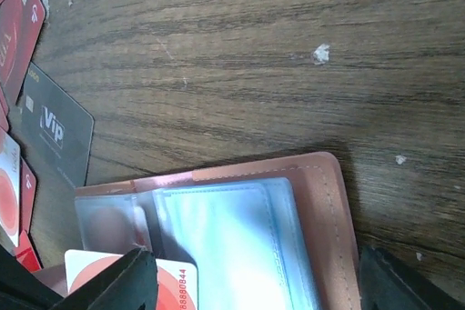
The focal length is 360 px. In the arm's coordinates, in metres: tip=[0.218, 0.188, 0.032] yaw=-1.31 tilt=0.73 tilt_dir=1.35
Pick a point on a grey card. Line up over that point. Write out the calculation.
Grey card: at (58, 128)
Where the gripper would land: (283, 254)
Error right in the picture: about -0.162 m
Error up in the picture: about 0.029 m
Picture right, in the arm's axes = (cos(yaw), sin(yaw)) = (cos(-1.31), sin(-1.31)) = (0.258, -0.966)
Picture up, in the arm's axes = (-sin(yaw), cos(yaw)) = (0.966, 0.258)
Move = error right * picture right + error up * picture up = -0.162 * (0.258, -0.966) + 0.029 * (0.966, 0.258) = (-0.014, 0.164) m
Target = tip + move = (0.218, 0.188) + (-0.014, 0.164) = (0.204, 0.352) m
Length of the move = sqrt((-0.014)^2 + 0.164^2) = 0.165 m
Lined up before moving (within 0.02 m)? 0.165 >= 0.02, so no
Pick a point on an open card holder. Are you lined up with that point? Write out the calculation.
Open card holder: at (322, 187)
Where the gripper would land: (283, 254)
Error right in the picture: about 0.011 m
Error up in the picture: about 0.022 m
Picture right, in the arm's axes = (cos(yaw), sin(yaw)) = (cos(-1.31), sin(-1.31)) = (0.258, -0.966)
Picture up, in the arm's axes = (-sin(yaw), cos(yaw)) = (0.966, 0.258)
Move = error right * picture right + error up * picture up = 0.011 * (0.258, -0.966) + 0.022 * (0.966, 0.258) = (0.024, -0.005) m
Target = tip + move = (0.218, 0.188) + (0.024, -0.005) = (0.242, 0.183) m
Length of the move = sqrt(0.024^2 + (-0.005)^2) = 0.025 m
Lined up (within 0.02 m)? 0.025 >= 0.02, so no
